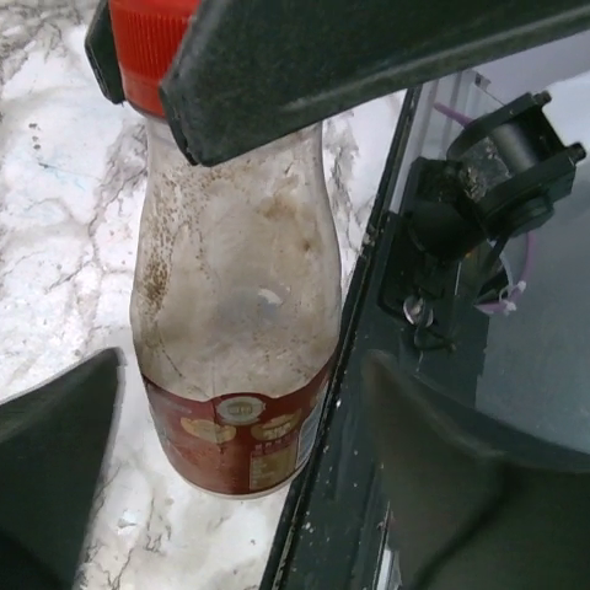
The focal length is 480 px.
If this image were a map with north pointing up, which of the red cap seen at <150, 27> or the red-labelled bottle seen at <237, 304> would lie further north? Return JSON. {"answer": "the red cap"}
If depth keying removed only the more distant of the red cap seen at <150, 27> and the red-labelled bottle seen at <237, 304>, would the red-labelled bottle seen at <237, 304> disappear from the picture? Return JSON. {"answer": "yes"}
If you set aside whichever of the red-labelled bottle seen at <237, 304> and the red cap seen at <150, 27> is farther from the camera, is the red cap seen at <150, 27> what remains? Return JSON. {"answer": "yes"}
